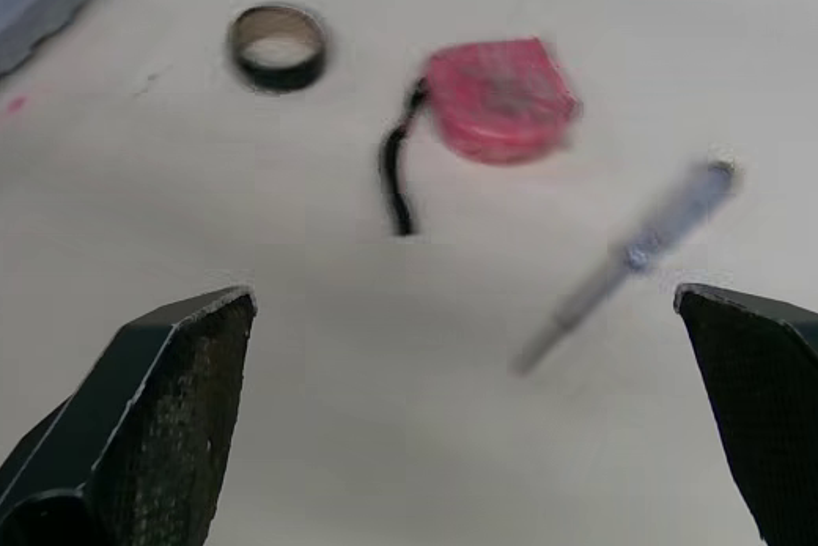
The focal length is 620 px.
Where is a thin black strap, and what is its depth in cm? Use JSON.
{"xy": [403, 225], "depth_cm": 22.3}
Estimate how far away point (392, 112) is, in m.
0.252
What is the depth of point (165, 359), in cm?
6.9
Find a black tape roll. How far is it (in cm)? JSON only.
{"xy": [268, 21], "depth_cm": 26.5}
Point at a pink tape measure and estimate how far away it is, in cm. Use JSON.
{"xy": [502, 99], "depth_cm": 24.7}
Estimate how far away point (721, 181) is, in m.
0.248
